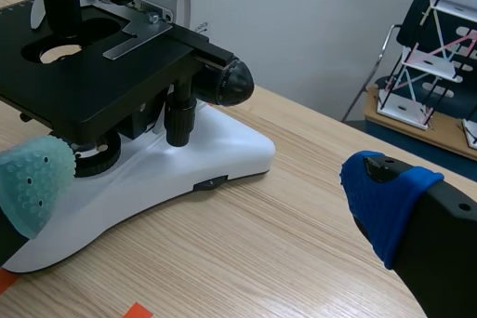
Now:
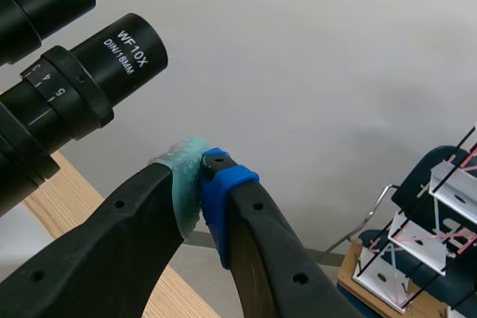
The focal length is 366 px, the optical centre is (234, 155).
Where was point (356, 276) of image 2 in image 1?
[380, 109]
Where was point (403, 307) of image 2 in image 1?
[425, 123]
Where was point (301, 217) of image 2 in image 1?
[316, 89]
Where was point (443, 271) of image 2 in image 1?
[454, 77]
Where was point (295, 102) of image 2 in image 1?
out of view
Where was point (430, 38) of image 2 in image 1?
out of view
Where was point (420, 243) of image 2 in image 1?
[430, 63]
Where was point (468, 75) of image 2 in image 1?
out of view
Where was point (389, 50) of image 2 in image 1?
out of view
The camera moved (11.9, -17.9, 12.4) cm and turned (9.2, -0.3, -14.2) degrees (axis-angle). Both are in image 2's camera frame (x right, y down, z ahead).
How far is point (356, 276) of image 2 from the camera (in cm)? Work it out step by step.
Match in image 1: (380, 109)
Lens distortion: small
With the camera's turn undone = (380, 109) rotated by (-9.2, 0.3, 14.2) degrees = (382, 205)
Disparity in y = 205 - 276 = -71 px
Pixels from centre = 205 - 155 = 50 px
Depth = (focal length * move down - pixels from centre * move ahead) / disparity = (366 * (-17.9) - 50 * 12.4) / (-71) = (-6551.4 - 620) / (-71) = -7171.4 / (-71) = 101.0 cm
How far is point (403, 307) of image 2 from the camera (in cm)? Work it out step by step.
Match in image 1: (425, 123)
Lens distortion: small
With the camera's turn undone = (425, 123) rotated by (-9.2, 0.3, 14.2) degrees = (424, 230)
Disparity in y = 230 - 307 = -77 px
Pixels from centre = 230 - 155 = 75 px
Depth = (focal length * move down - pixels from centre * move ahead) / disparity = (366 * (-17.9) - 75 * 12.4) / (-77) = (-6551.4 - 930) / (-77) = -7481.4 / (-77) = 97.2 cm
